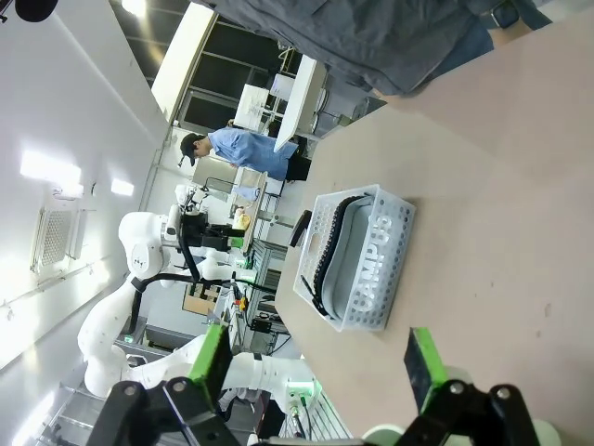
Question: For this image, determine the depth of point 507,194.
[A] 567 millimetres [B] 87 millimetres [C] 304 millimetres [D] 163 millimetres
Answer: C

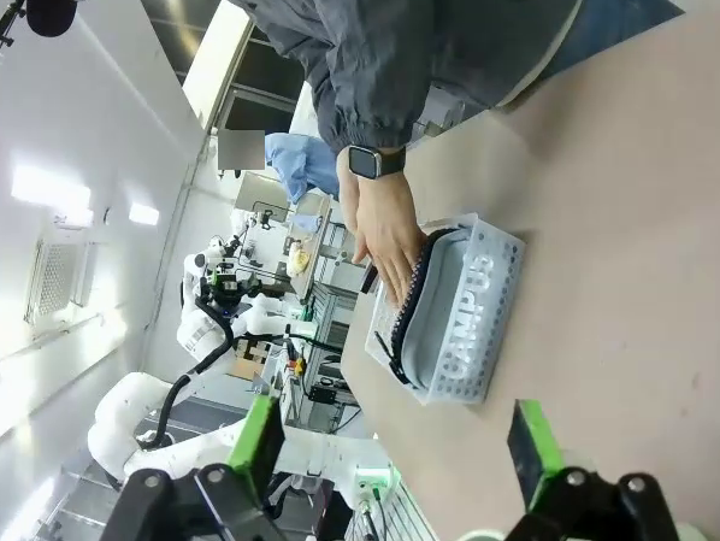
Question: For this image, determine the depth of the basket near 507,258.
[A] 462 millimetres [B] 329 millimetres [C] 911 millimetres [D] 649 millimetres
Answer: A

